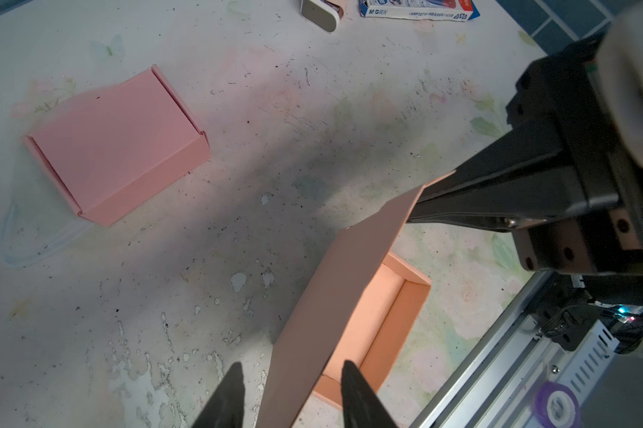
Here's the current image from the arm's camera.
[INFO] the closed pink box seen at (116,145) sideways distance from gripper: 18.6 cm left
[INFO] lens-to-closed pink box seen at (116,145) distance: 26.2 cm
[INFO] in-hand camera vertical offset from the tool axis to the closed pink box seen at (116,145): 5.1 cm up
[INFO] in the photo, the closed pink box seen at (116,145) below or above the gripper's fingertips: above
